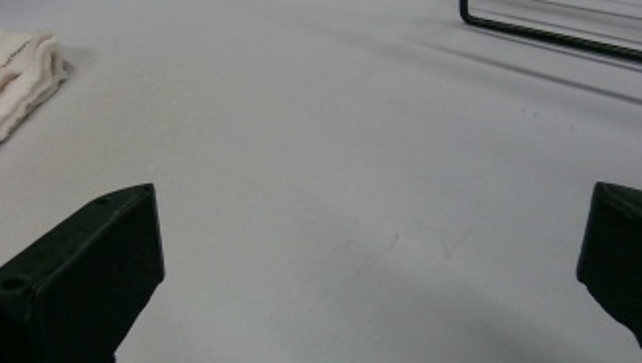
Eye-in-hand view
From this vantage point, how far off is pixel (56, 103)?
In camera coordinates, pixel (56, 103) has a depth of 26.0 centimeters.
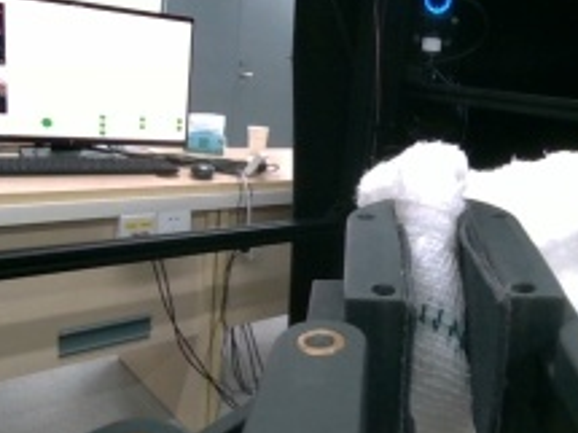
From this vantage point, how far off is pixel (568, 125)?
In camera coordinates, pixel (568, 125) has a depth of 103.5 centimeters.
